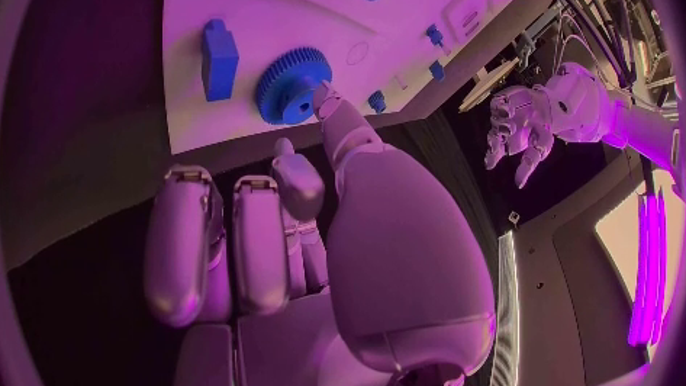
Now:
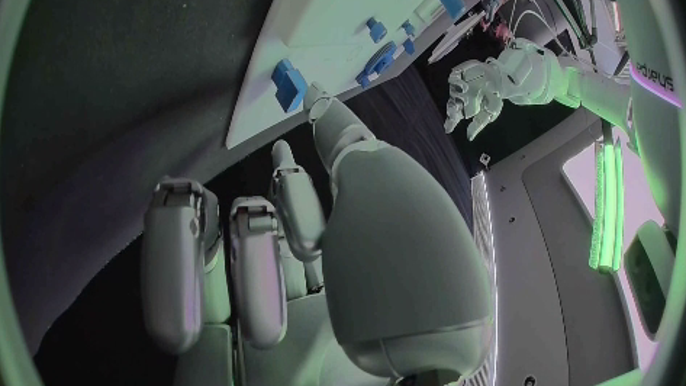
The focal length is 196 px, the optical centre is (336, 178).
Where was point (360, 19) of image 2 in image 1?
out of view
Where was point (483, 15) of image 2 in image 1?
[516, 62]
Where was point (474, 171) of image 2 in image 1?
[502, 230]
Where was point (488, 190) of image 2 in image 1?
[515, 252]
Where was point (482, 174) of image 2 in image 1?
[510, 234]
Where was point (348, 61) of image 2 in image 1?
[351, 66]
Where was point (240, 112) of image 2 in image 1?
[171, 101]
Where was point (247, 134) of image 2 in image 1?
[200, 141]
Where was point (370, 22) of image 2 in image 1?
out of view
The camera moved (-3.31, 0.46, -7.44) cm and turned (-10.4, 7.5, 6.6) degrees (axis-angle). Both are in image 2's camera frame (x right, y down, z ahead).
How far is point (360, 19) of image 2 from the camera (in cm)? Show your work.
In image 1: out of view, so can't triangulate
Depth by eye ≈ 12.5 cm
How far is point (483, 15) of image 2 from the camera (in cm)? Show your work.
In image 1: (516, 62)
Lens distortion: too large to triangulate
Depth by eye ≈ 106.5 cm
